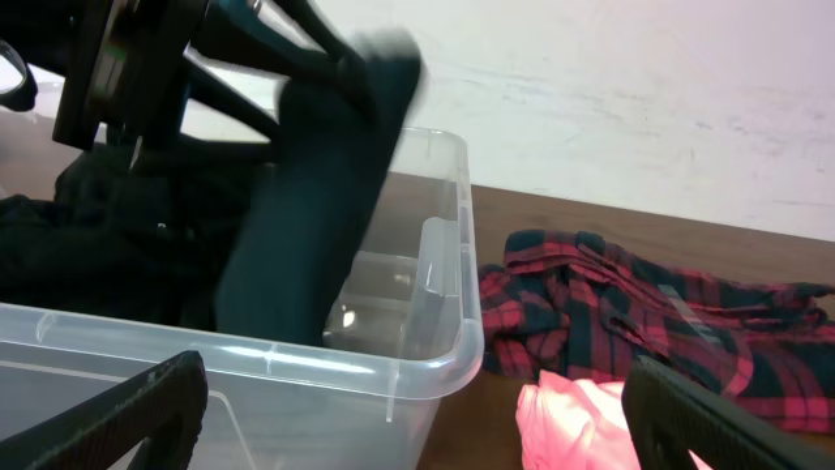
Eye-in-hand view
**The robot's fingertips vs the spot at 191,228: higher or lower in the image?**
lower

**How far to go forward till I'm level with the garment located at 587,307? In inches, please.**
~7.8 inches

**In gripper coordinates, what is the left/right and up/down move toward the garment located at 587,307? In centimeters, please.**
right by 13.1 centimeters / down by 11.4 centimeters

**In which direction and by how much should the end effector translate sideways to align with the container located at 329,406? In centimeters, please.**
left by 3.2 centimeters

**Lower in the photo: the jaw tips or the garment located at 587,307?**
the jaw tips

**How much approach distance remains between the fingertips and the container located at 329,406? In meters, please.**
~0.047 meters

